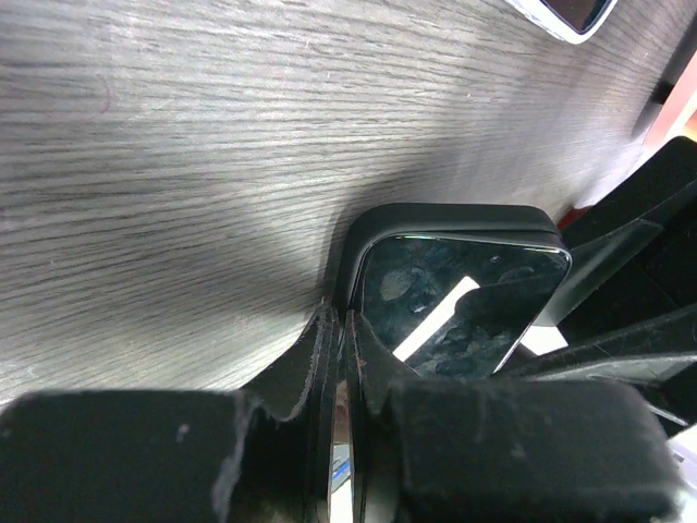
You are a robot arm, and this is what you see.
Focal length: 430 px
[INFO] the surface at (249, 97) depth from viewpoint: 8.1cm
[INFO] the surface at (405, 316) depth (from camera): 15.0cm
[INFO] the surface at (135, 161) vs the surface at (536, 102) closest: The surface at (135, 161)
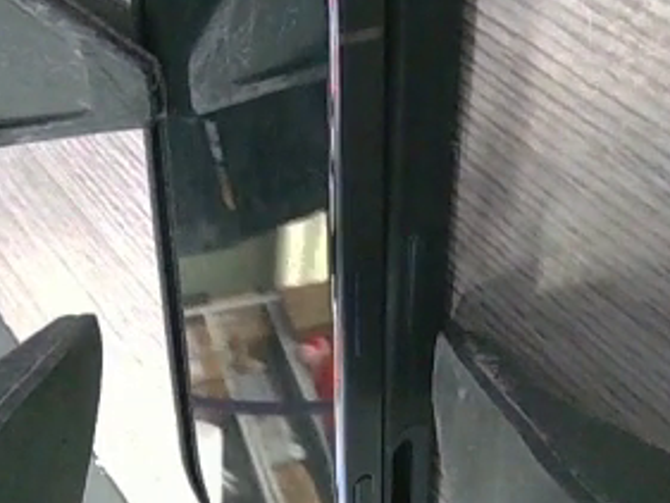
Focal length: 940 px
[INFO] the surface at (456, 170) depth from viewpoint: 14.0cm
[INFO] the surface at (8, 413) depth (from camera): 10.0cm
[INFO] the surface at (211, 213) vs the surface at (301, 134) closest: The surface at (301, 134)
